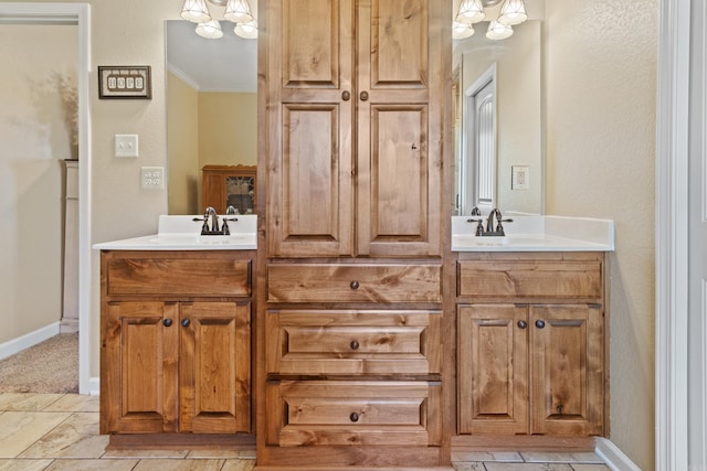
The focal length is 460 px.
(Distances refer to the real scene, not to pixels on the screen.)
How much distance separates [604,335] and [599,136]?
829 mm

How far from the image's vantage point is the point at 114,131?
2.51m

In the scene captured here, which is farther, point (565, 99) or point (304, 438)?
point (565, 99)

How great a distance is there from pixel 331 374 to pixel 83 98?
1998mm

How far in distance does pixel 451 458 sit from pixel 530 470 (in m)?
0.31

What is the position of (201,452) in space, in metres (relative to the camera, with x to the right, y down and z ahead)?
(-0.64, 0.92, 1.96)

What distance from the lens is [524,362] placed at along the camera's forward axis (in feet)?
6.16

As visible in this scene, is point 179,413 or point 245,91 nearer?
point 179,413

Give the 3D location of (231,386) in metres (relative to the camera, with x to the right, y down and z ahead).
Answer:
(-0.49, 0.60, 1.85)

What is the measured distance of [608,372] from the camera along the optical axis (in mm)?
1863

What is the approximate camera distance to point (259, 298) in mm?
1778

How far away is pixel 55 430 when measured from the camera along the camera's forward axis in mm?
2158

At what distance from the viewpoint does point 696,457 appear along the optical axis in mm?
1468

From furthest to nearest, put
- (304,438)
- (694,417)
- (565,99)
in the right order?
(565,99), (304,438), (694,417)

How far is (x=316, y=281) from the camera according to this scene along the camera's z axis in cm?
177

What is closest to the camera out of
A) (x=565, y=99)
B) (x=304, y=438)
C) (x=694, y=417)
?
(x=694, y=417)

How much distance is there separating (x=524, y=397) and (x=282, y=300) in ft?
3.44

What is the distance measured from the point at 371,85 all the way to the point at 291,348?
1042 millimetres

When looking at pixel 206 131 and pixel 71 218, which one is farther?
pixel 71 218

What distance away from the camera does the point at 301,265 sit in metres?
1.77

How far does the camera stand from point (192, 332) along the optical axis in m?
1.86

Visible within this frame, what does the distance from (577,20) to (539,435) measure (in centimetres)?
186

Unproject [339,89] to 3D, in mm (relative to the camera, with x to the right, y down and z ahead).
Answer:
(-52, -548, 1745)
